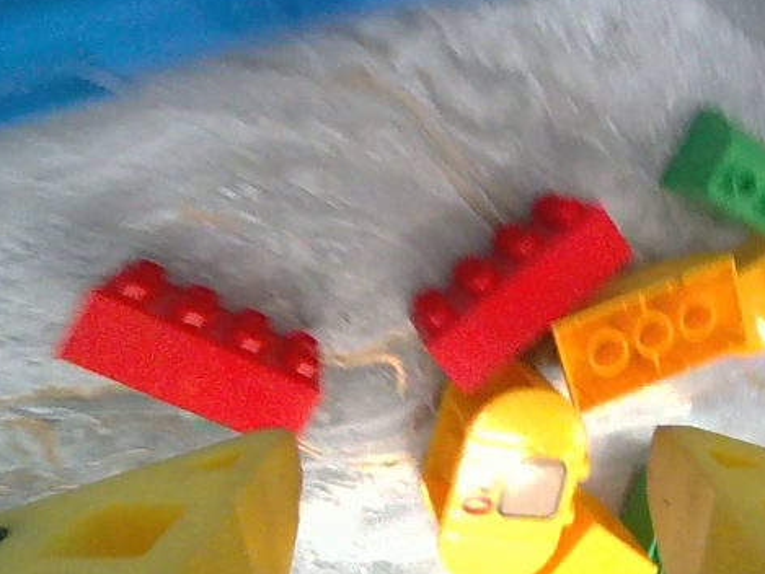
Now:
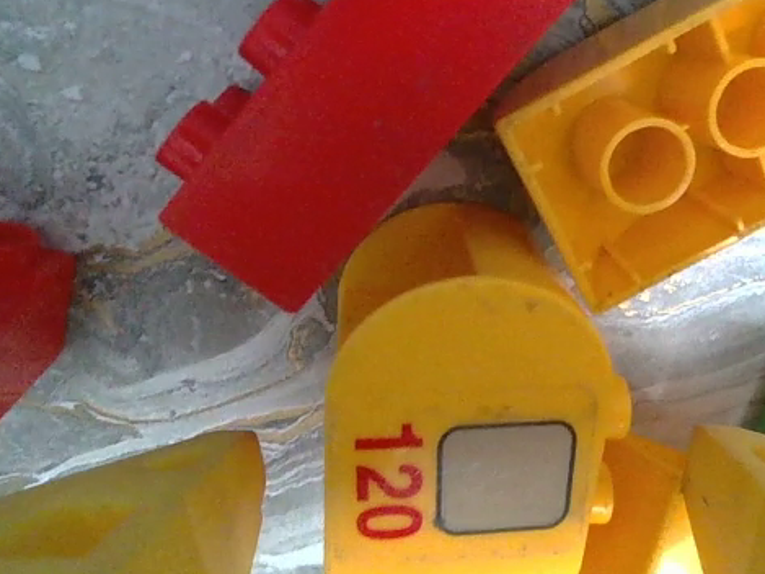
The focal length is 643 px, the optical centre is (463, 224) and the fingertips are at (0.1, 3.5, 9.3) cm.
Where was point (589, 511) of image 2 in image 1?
[564, 515]
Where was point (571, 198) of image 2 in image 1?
[576, 361]
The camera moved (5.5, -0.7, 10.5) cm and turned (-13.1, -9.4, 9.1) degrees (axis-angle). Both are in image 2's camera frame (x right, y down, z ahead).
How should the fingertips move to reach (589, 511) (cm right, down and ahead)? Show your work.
Same point in image 1: (564, 515)
Lens distortion: small
Corrected for the turn = (564, 515) rotated by (13.1, 9.4, -9.1) degrees = (698, 334)
Parallax in y = 334 − 511 = -177 px
Pixels from centre = 334 − 224 = 110 px
Depth = (focal length × move down − pixels from centre × move ahead) / parallax = (643 × (-0.7) − 110 × 10.5) / (-177) = (-450.1 − 1155) / (-177) = -1605.1 / (-177) = 9.1 cm
Right of the camera = (x − centre x) × depth / focal length = (589 − 463) × 9.1 / 643 = 1.8 cm
Down from the camera = (y − centre y) × depth / focal length = (511 − 224) × 9.1 / 643 = 4.1 cm
From the fingertips = (right, down, depth) − fingertips = (1.8, 4.1, 9.1) − (0.1, 3.5, 9.3) = (1.7, 0.6, -0.2) cm
Would closing now pinch that exact spot? yes
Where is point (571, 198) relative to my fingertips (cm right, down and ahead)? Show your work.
Same point in image 1: (576, 361)
Lens distortion: small
Corrected for the turn = (576, 361) rotated by (13.1, 9.4, -9.1) degrees = (695, 186)
Parallax in x = 695 − 571 = 124 px
Pixels from centre = 695 − 463 = 232 px
Depth = (focal length × move right − pixels from centre × move ahead) / parallax = (643 × 5.5 − 232 × 10.5) / 124 = (3536.5 − 2436) / 124 = 1100.5 / 124 = 8.9 cm
Right of the camera = (x − centre x) × depth / focal length = (571 − 463) × 8.9 / 643 = 1.5 cm
Down from the camera = (y − centre y) × depth / focal length = (198 − 224) × 8.9 / 643 = -0.4 cm
From the fingertips = (right, down, depth) − fingertips = (1.5, -0.4, 8.9) − (0.1, 3.5, 9.3) = (1.4, -3.9, -0.4) cm
Would closing now pinch that exact spot? no
